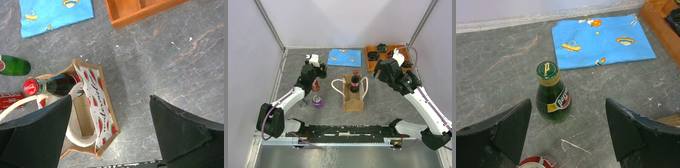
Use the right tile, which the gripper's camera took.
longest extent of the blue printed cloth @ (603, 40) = 283 millimetres
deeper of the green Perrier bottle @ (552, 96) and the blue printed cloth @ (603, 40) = the blue printed cloth
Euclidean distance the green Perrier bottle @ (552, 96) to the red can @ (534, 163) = 91 millimetres
